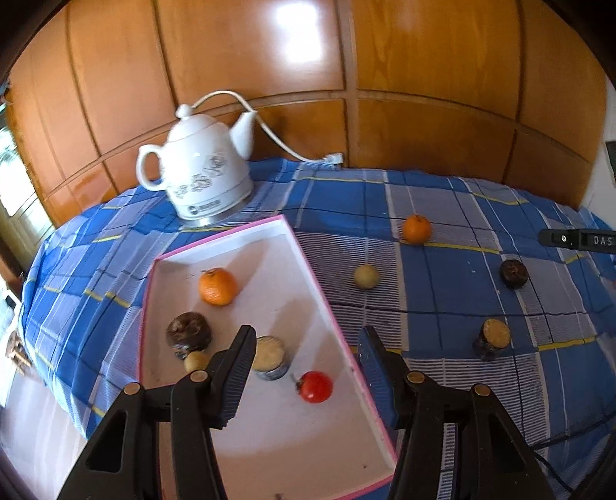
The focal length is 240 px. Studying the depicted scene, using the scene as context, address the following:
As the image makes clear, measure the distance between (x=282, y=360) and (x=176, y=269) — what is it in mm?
208

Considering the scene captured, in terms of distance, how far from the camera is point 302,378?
16.3cm

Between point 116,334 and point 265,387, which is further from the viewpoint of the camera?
point 116,334

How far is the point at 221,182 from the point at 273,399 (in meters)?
0.30

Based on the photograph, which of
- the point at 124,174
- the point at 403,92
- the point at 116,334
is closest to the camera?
the point at 116,334

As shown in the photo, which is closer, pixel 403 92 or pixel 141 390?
pixel 141 390

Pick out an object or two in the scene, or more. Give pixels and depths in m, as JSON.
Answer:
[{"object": "dark wrinkled fruit", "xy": [189, 333], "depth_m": 0.197}, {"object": "red tomato", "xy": [316, 387], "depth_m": 0.157}, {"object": "white kettle", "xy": [200, 181], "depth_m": 0.311}, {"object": "small tan fruit", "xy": [196, 362], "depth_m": 0.180}, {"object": "pink-rimmed white tray", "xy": [306, 269], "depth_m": 0.235}]

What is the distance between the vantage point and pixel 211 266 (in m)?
0.29

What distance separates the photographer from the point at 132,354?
0.20 meters

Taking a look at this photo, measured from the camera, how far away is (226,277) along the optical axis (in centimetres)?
23.3

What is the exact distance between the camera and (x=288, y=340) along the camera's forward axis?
0.21 meters

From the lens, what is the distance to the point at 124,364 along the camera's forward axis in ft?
0.62

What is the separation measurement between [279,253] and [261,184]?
213 millimetres

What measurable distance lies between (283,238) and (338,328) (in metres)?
0.16

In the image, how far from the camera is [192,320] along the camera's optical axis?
0.21 metres

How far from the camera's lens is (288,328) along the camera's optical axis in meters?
0.22

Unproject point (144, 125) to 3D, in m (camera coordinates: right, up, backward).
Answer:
(-0.423, 0.373, -0.425)

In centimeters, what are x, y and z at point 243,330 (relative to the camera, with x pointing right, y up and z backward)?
(-3.1, -3.1, -11.1)
